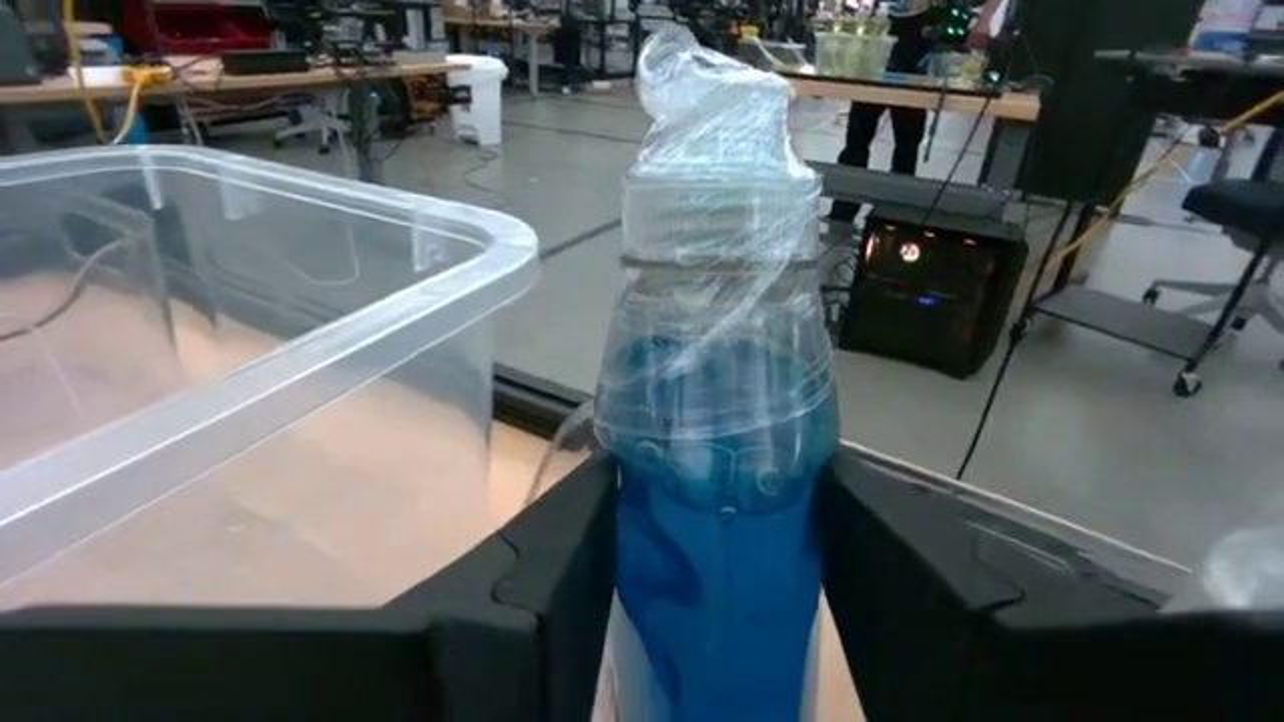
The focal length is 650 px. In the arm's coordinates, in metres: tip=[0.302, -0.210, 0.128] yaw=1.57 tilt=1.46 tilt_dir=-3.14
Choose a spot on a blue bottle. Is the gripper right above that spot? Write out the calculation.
Blue bottle: at (715, 410)
Where the gripper would land: (707, 474)
Gap right in the image ≈ -0.002 m
Gap up in the image ≈ -0.012 m (measured parallel to the ground, though from here the point appears above the landing spot)
Image right, in the arm's axes = (cos(yaw), sin(yaw)) = (cos(1.57), sin(1.57)) = (0.001, 1.000)
Image up, in the arm's axes = (-sin(yaw), cos(yaw)) = (-1.000, 0.001)
Move = gap right × image right + gap up × image up = -0.002 × (0.001, 1.000) + (-0.012) × (-1.000, 0.001) = (0.012, -0.002) m
Goal = tip + move = (0.302, -0.210) + (0.012, -0.002) = (0.314, -0.212) m
Length of the move = √(0.012² + (-0.002)²) = 0.012 m
Lined up (within 0.02 m)? 0.012 < 0.02, so yes
